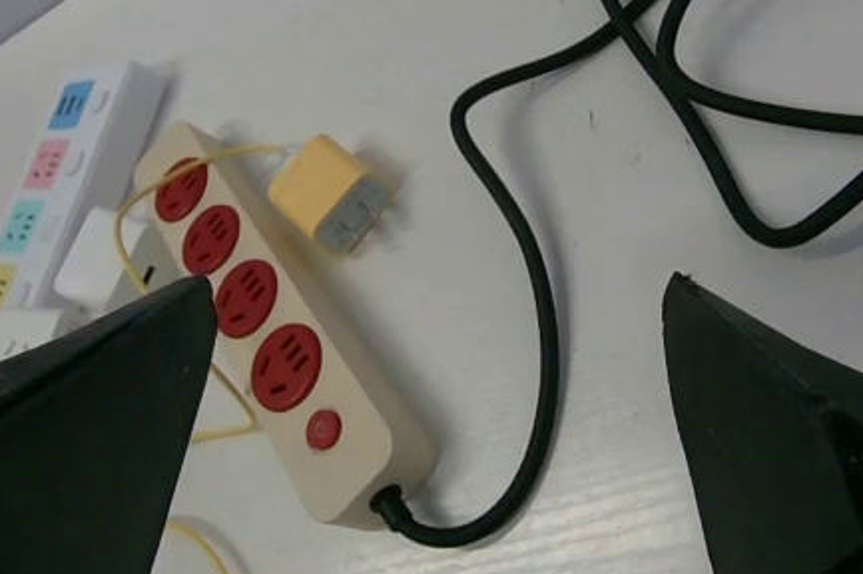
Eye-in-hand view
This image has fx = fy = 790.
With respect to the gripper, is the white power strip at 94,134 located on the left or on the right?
Left
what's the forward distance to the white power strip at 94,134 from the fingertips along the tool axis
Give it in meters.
0.250 meters
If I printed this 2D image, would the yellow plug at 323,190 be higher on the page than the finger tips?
Yes
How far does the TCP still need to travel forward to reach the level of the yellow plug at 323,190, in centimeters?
14.9 centimeters
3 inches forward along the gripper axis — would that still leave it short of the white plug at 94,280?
Yes
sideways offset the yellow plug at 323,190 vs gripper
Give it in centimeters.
Left: 5.9 centimeters
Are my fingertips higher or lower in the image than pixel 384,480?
Higher
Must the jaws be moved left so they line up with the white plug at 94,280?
Yes
